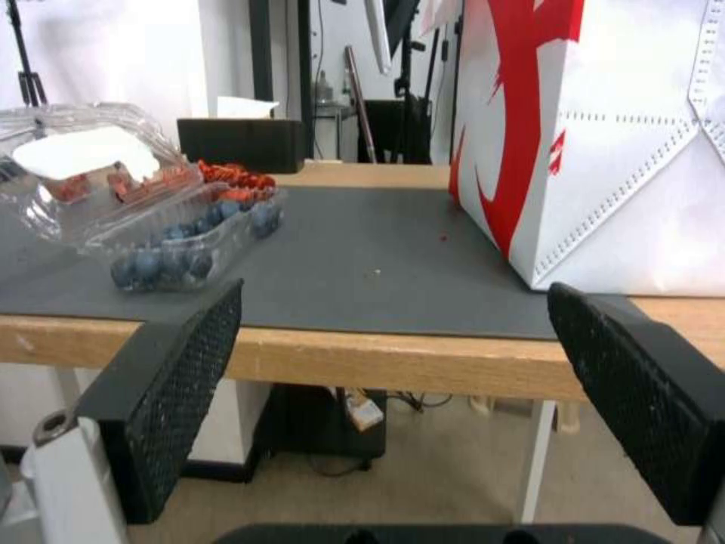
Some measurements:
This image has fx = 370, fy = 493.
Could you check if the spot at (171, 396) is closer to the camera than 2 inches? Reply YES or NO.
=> NO
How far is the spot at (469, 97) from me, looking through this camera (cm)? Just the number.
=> 38.3
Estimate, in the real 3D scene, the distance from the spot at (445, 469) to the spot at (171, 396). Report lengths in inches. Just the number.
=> 49.1
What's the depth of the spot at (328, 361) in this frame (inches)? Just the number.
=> 8.9
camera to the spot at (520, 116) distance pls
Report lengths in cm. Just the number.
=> 28.7
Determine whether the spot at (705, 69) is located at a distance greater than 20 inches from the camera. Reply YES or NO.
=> NO
